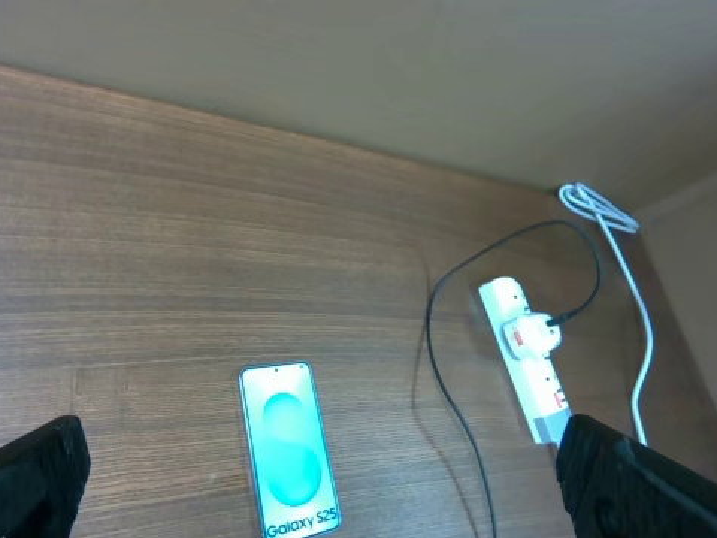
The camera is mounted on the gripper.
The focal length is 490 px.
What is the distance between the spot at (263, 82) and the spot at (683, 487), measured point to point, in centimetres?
52.3cm
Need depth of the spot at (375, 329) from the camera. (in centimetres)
53.1cm
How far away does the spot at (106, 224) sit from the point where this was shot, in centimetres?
41.8cm
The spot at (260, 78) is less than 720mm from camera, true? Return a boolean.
true
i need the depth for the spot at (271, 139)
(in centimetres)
56.3cm
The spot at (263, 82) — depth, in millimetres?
515mm
